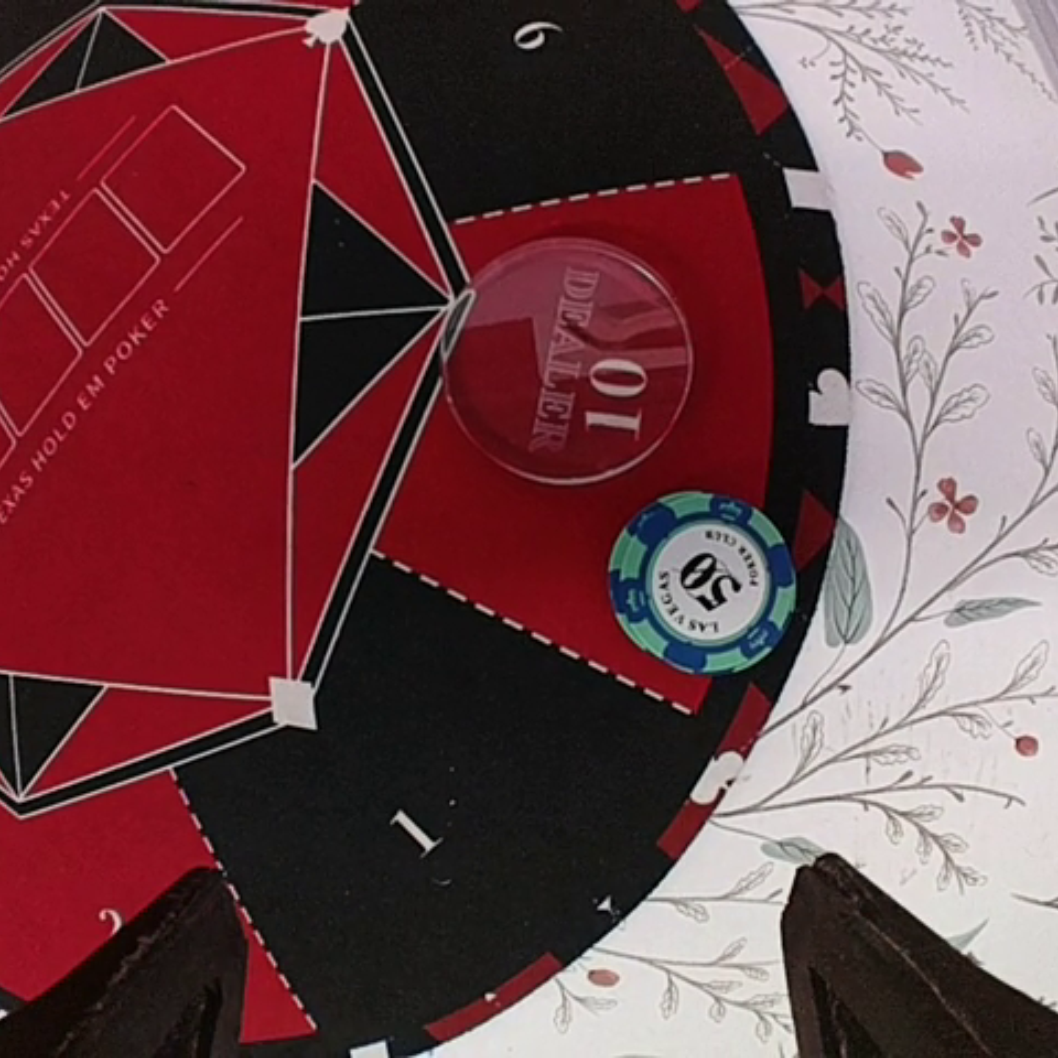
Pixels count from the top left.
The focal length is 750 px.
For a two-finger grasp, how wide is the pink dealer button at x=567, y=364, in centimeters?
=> 5.8 centimeters
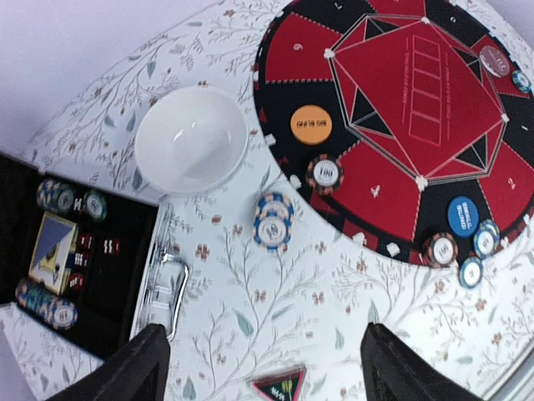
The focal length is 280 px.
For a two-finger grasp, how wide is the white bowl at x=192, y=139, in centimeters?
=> 11.6 centimeters
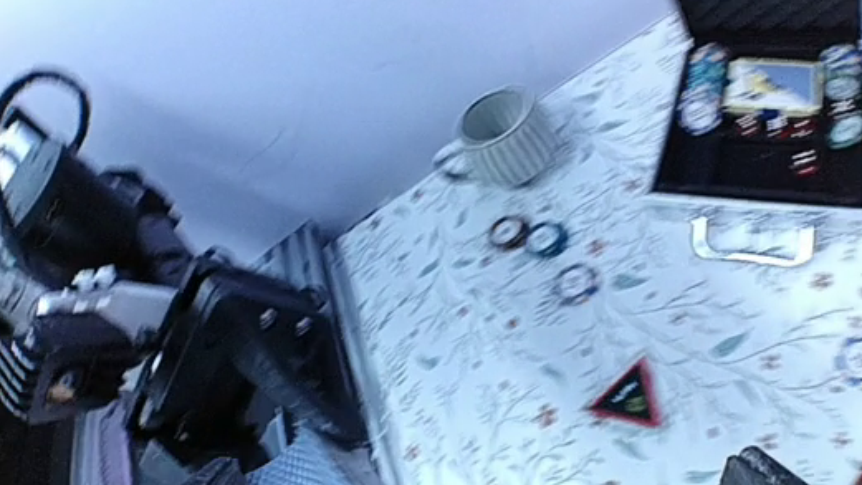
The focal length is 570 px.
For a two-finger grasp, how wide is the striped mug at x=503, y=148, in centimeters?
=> 11.2 centimeters
